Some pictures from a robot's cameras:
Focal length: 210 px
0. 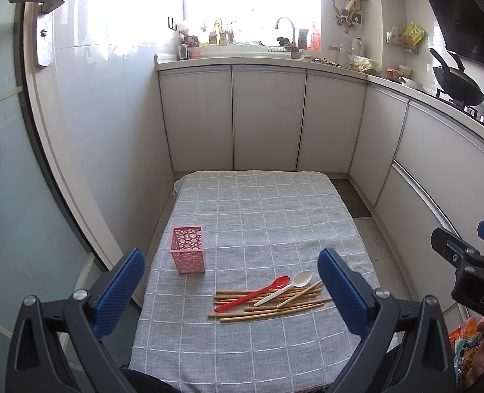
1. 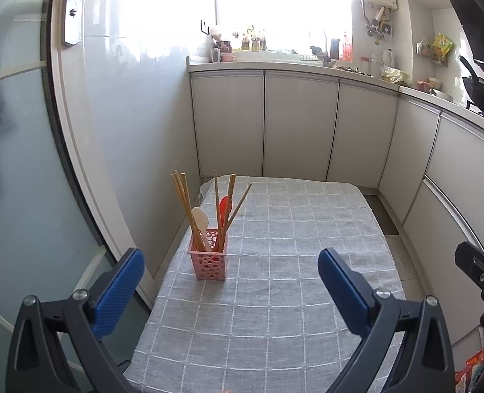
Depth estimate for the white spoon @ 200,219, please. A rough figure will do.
41 centimetres.
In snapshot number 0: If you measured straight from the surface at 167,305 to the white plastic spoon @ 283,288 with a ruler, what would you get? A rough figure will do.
26 centimetres.
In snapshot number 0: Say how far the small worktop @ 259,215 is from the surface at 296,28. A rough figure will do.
146 centimetres.
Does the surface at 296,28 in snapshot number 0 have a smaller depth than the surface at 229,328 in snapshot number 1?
No.
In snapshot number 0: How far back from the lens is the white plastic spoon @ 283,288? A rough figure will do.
44 centimetres.
